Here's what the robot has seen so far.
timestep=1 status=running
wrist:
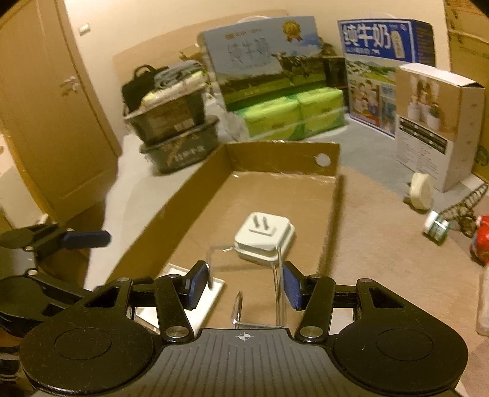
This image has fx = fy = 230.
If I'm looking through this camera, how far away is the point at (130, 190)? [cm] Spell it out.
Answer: Fifty-three centimetres
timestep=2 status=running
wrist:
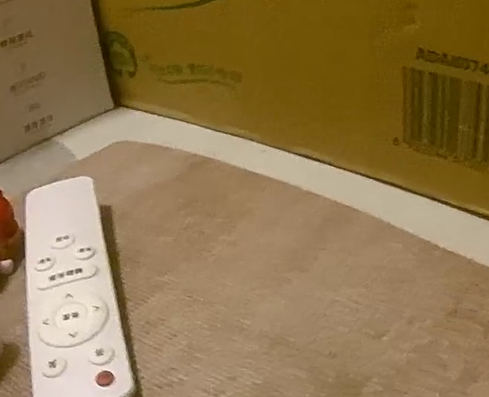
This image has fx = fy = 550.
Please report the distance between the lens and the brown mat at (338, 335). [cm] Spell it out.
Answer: Twenty-one centimetres
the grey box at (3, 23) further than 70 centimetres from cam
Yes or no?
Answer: No
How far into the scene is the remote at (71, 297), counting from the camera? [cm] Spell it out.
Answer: Twenty-two centimetres
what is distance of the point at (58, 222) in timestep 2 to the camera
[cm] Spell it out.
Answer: Twenty-six centimetres
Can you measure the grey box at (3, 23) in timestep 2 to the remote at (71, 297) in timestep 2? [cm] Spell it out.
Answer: Twenty-two centimetres
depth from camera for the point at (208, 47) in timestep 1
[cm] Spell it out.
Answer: Thirty-eight centimetres
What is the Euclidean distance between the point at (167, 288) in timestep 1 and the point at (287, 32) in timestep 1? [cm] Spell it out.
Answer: Fifty-five centimetres
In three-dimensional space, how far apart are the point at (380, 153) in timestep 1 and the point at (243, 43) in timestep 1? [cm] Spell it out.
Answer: Thirty-six centimetres
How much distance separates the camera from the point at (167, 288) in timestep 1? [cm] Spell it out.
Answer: Eight centimetres
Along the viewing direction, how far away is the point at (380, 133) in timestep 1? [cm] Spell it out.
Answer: Forty-five centimetres
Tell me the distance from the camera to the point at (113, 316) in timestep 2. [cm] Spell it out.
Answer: Twenty-one centimetres
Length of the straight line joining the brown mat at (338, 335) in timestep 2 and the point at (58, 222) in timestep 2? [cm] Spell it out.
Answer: Fifteen centimetres
